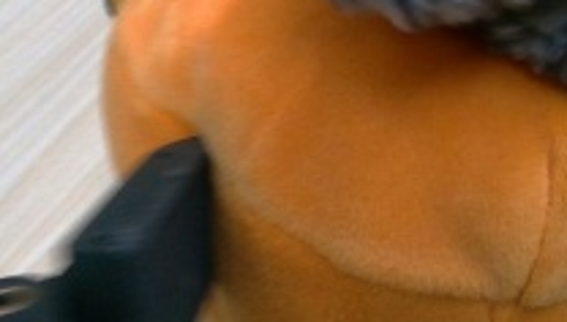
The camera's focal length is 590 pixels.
Determine whether point (107, 12) or point (298, 151) is closer to the camera. -> point (298, 151)
What's the distance from my viewpoint to point (260, 72) in millimeters? Number only. -> 80
Is the gap between the camera and point (156, 219) smaller than 40 mm? -> no
If I'm looking through this camera, how far away is point (314, 102) in millimeters? Number only. -> 77
